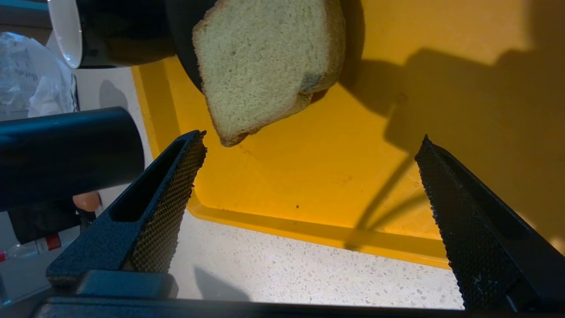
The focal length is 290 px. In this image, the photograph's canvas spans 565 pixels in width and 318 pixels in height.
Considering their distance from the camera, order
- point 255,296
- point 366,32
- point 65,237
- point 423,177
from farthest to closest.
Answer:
point 65,237 → point 255,296 → point 366,32 → point 423,177

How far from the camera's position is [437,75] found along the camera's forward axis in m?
0.151

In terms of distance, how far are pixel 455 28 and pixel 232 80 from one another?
5.64 inches

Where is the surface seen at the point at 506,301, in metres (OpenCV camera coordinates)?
(0.054, 0.034, 0.067)

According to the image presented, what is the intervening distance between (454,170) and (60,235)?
1.139 metres

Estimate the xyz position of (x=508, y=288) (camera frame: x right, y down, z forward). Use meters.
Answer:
(0.054, 0.031, 0.066)

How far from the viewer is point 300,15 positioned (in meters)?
0.158

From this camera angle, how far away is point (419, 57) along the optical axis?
15.5cm

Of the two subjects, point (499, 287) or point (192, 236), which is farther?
point (192, 236)

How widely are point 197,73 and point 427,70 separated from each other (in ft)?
0.645

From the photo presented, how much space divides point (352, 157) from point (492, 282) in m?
0.131

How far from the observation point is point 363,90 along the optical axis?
0.593 feet

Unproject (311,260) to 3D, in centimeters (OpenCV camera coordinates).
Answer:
(2.5, 9.0, 25.2)

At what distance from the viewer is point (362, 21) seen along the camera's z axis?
0.558 feet

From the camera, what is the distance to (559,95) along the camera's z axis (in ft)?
0.402

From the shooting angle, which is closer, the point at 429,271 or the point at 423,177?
the point at 423,177

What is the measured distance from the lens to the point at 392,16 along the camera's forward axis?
0.158 m

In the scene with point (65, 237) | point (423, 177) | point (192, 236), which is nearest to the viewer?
point (423, 177)

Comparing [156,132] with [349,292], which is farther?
[156,132]

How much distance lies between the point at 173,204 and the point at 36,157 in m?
0.402

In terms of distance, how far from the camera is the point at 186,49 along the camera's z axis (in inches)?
10.49

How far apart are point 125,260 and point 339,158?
163 millimetres

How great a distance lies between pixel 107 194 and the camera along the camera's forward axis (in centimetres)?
64.9
